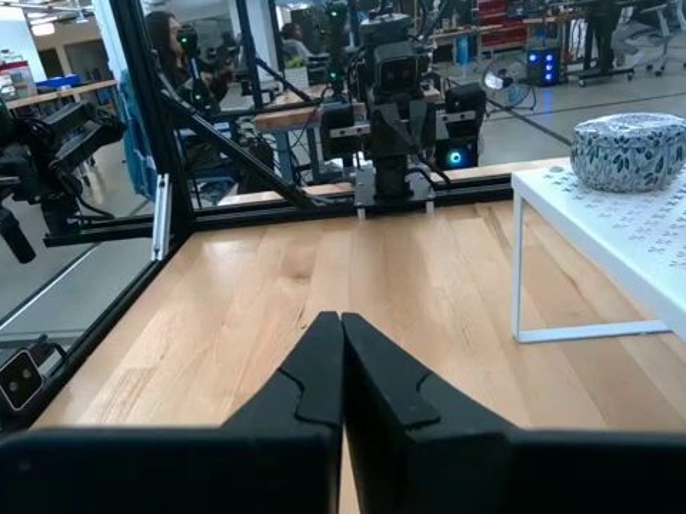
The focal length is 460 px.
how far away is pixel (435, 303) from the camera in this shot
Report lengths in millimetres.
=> 502
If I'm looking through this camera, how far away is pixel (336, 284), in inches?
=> 22.1
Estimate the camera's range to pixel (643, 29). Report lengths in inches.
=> 219.4
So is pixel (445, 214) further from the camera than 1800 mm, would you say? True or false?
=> false
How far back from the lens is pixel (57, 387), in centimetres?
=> 43.5
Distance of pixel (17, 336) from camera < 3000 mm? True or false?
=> true
